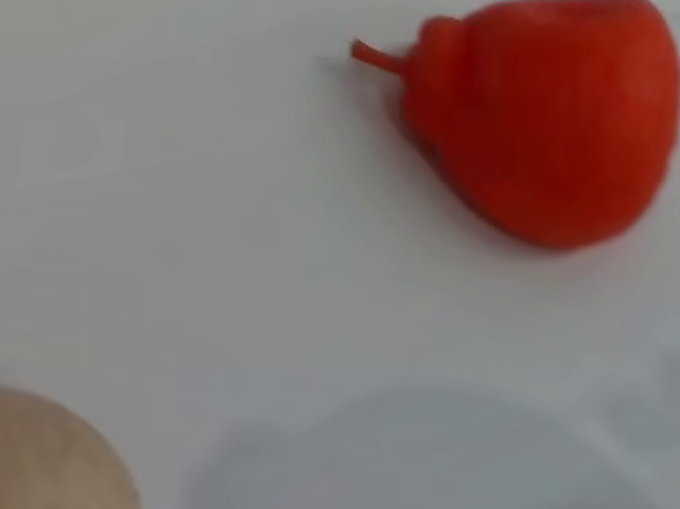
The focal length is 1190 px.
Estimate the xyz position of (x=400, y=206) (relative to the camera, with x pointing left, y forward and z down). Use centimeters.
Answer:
(-1.9, 36.6, -1.5)

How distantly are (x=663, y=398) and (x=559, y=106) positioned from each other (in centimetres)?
9.5

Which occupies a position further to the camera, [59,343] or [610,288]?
[610,288]

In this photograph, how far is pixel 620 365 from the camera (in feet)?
1.202

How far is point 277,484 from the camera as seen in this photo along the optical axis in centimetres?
30.3

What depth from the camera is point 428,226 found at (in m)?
0.366

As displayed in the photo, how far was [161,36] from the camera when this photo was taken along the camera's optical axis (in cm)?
36.5

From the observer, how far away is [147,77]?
354 millimetres

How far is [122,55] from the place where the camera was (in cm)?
35.5

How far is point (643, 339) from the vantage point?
0.375 metres

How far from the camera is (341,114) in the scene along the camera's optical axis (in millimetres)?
376

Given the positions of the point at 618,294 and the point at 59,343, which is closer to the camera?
the point at 59,343

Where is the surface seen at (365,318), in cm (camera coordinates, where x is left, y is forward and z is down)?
(-0.7, 33.9, 1.8)

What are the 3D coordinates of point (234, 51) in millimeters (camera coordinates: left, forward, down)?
(33, 373, -64)

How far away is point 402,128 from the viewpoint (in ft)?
1.256

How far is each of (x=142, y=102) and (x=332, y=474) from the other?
0.403 ft

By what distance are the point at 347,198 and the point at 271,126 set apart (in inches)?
1.28

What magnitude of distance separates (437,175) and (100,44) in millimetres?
112

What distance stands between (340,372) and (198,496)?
2.17 inches

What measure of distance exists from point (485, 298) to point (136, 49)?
129 millimetres
